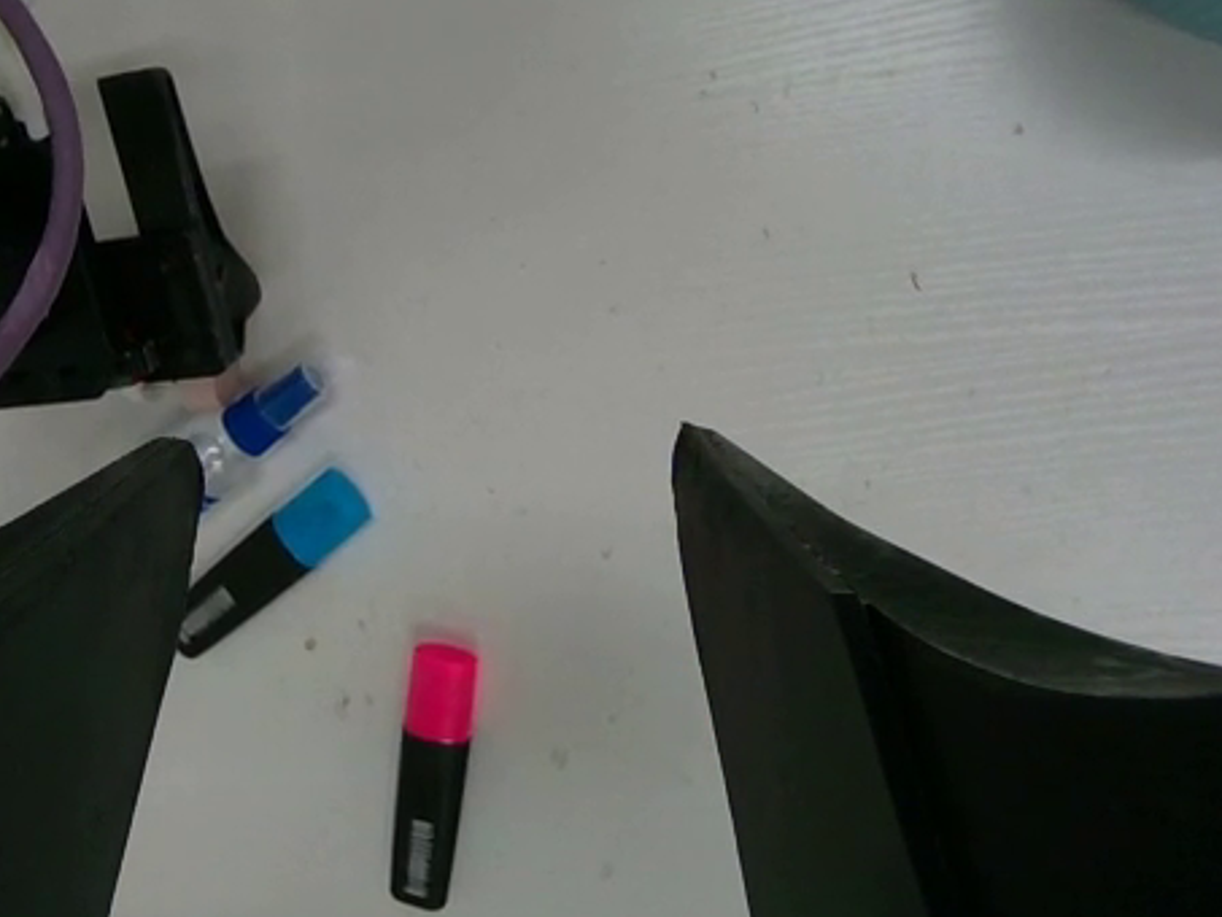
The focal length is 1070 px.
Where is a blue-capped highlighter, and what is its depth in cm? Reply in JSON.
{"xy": [325, 513], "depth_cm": 41.4}
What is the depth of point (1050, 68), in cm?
34.5
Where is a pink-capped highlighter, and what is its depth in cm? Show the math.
Position in the image: (446, 672)
Edge pixels: (418, 905), (448, 645)
Size in pixels = sqrt((448 - 418)^2 + (905 - 645)^2) = 262 px
Actual size: about 10.6 cm
Distance from the camera = focal length * actual size / size in pixels = 1070 * 10.6 / 262 = 43.3 cm
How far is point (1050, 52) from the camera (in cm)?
34.5
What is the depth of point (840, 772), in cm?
8.2
